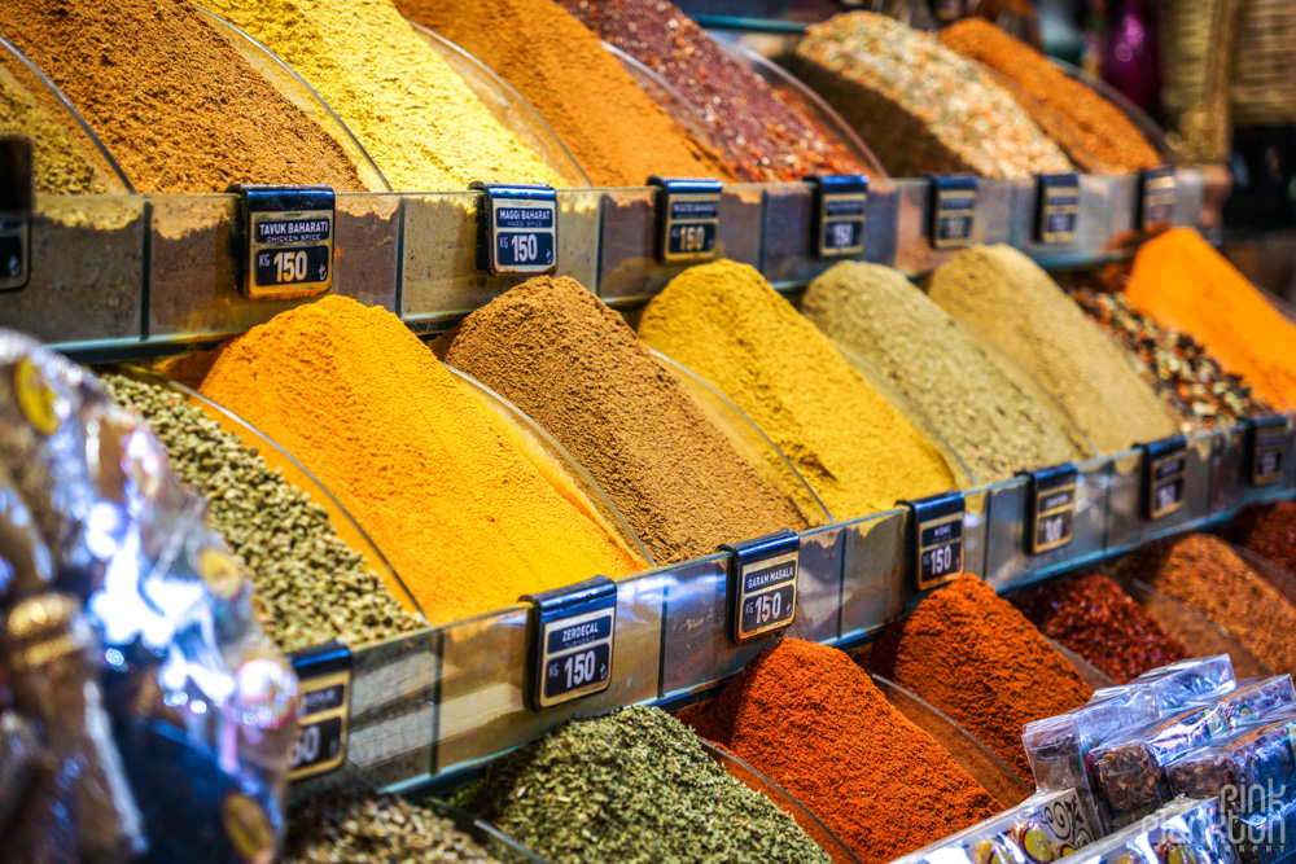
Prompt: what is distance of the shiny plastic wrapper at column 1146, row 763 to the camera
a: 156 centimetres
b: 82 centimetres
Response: a: 156 centimetres

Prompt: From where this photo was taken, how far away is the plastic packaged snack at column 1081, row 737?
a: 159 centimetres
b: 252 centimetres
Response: a: 159 centimetres

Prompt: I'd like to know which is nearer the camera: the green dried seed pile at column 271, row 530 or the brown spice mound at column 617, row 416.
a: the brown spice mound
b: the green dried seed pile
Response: b: the green dried seed pile

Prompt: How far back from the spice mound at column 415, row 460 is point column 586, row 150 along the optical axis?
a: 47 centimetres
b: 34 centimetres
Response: a: 47 centimetres

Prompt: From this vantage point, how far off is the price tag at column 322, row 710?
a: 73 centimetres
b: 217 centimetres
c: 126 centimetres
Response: c: 126 centimetres

